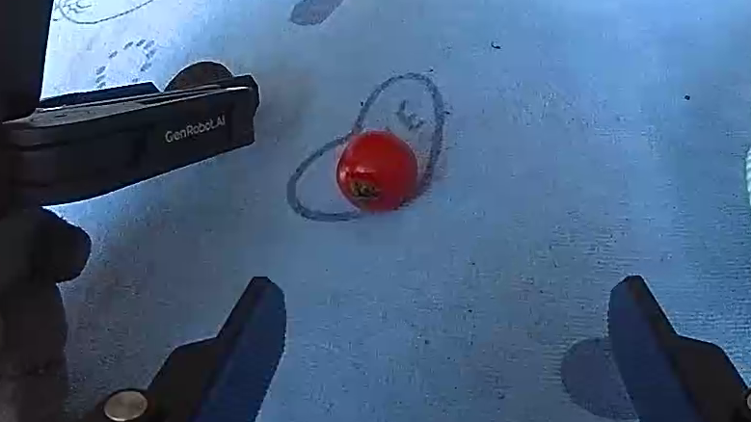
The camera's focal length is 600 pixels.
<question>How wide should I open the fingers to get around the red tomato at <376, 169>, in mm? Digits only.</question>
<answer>28</answer>
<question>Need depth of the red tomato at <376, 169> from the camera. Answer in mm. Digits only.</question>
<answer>203</answer>
